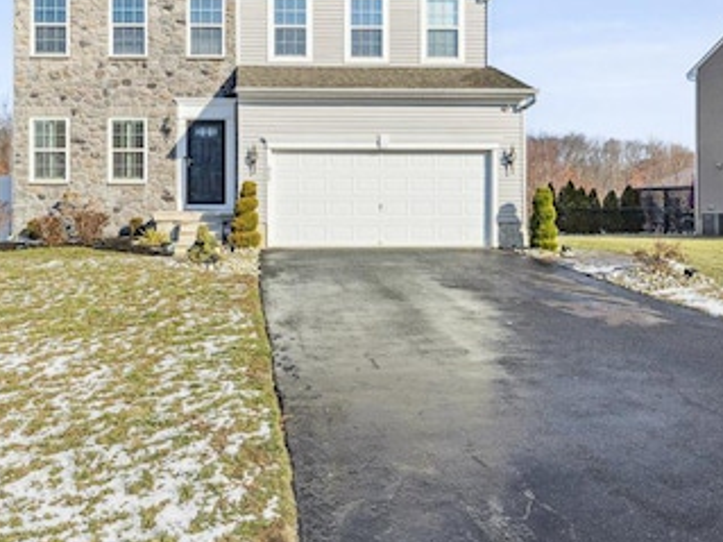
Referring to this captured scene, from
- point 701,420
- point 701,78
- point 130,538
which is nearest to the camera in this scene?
point 130,538

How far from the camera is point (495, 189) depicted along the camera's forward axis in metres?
15.5

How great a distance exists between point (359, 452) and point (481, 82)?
40.2 ft

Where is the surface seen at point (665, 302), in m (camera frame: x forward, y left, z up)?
(10.60, -4.34, -0.41)

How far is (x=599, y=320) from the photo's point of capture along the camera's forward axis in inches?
365

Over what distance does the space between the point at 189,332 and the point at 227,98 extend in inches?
366

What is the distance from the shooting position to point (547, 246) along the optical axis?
49.5ft

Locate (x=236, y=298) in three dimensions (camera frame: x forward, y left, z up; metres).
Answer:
(9.48, 1.81, -0.38)

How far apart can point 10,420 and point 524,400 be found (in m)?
4.29

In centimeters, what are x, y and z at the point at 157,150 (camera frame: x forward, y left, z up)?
(1537, 493, 290)

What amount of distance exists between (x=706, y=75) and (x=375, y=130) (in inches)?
748

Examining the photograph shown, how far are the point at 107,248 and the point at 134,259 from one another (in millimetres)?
1786

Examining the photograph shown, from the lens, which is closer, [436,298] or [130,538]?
[130,538]

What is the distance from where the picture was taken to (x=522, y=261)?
13.7 meters

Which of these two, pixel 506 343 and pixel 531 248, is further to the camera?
pixel 531 248

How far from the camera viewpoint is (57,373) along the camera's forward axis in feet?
20.3

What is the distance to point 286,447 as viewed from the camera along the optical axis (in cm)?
485

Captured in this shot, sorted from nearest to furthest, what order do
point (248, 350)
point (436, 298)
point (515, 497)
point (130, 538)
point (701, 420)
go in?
point (130, 538)
point (515, 497)
point (701, 420)
point (248, 350)
point (436, 298)

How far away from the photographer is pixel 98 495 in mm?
4024

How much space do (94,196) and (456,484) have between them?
1322 centimetres

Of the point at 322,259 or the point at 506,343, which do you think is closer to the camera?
the point at 506,343

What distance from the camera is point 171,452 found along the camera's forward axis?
4.58 m

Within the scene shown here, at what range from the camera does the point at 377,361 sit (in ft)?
23.3
